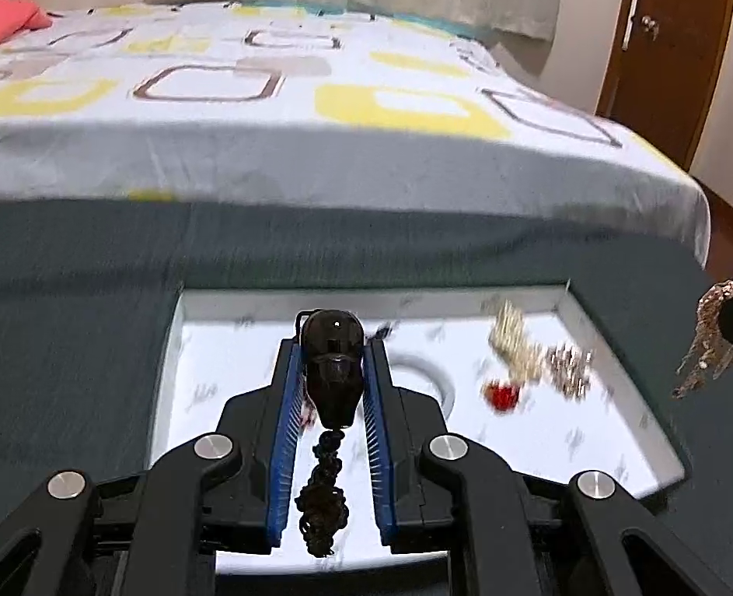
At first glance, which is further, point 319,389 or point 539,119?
point 539,119

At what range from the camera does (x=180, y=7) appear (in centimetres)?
144.5

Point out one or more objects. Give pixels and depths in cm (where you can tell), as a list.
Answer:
- red charm (503,395): 32.5 cm
- white floor (223,397)
- white bangle (431,376)
- bed (215,110): 55.0 cm
- black pendant (329,351): 12.1 cm

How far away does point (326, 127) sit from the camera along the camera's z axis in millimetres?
532

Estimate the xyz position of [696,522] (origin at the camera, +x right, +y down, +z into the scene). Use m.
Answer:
(0.234, 0.167, 0.253)

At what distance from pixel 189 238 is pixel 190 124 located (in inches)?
6.22

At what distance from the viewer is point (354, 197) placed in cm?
55.8

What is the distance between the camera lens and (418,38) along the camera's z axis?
1.305 m

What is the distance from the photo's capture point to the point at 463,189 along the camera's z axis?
0.571 meters

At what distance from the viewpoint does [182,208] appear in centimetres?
50.1

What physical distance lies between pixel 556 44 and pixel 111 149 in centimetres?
199.0

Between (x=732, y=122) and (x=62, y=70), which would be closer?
(x=62, y=70)

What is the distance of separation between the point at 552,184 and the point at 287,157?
0.341 metres

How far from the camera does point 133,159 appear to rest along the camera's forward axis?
1.676 feet

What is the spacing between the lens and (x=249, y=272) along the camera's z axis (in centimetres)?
42.6

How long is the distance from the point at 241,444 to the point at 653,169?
0.738 m

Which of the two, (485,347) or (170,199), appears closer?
(485,347)

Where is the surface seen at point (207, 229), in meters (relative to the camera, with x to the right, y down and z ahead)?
(-0.165, -0.069, 0.477)
